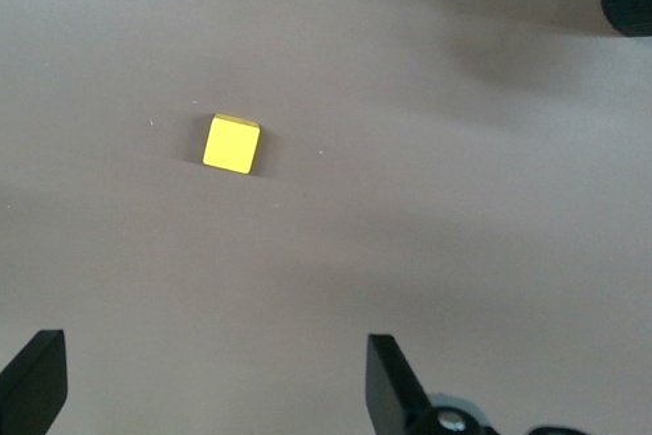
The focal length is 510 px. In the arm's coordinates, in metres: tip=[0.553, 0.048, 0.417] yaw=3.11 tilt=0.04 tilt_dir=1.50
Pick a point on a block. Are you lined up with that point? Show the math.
Block: pixel (229, 143)
Where the gripper would land: (241, 162)
Offset right in the picture ~ -0.012 m
Offset up in the picture ~ 0.020 m
Picture right, in the arm's axes = (cos(yaw), sin(yaw)) = (cos(3.11), sin(3.11)) = (-1.000, 0.032)
Picture up, in the arm's axes = (-sin(yaw), cos(yaw)) = (-0.032, -1.000)
Move = offset right * picture right + offset up * picture up = -0.012 * (-1.000, 0.032) + 0.020 * (-0.032, -1.000) = (0.011, -0.020) m
Goal = tip + move = (0.553, 0.048) + (0.011, -0.020) = (0.564, 0.028) m
Length of the move = sqrt(0.011**2 + (-0.020)**2) = 0.023 m
Lined up (within 0.02 m)? 0.023 >= 0.02, so no
